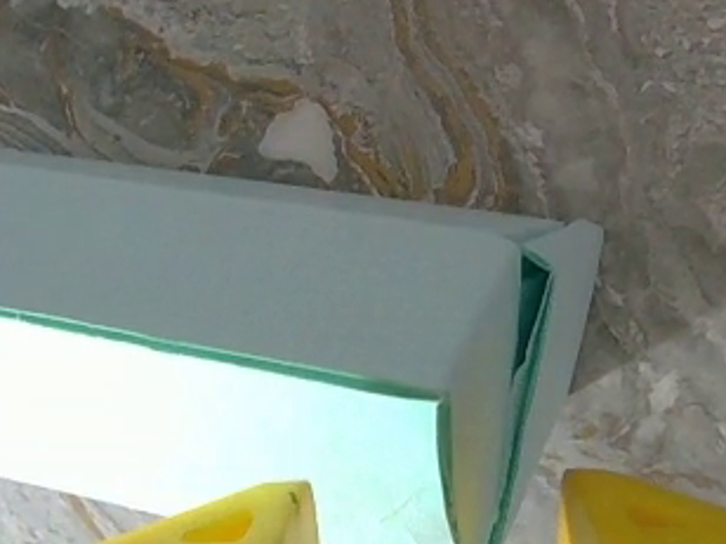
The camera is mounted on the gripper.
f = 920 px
- measured distance the spot at pixel (689,493) to the spot at pixel (180,118) (cm): 15.3
- dist the spot at pixel (625,448) to the spot at pixel (93,81) (cm): 16.4
- line length the spot at pixel (352,173) to the spot at pixel (602,180) (cm): 6.0
- the spot at pixel (340,194) depth (cm): 22.6
- the spot at pixel (352,173) camera range (cm): 22.6
- larger camera distance the spot at pixel (602,180) or the spot at pixel (180,118): spot at pixel (180,118)
- camera range to the spot at pixel (625,448) (cm): 20.9
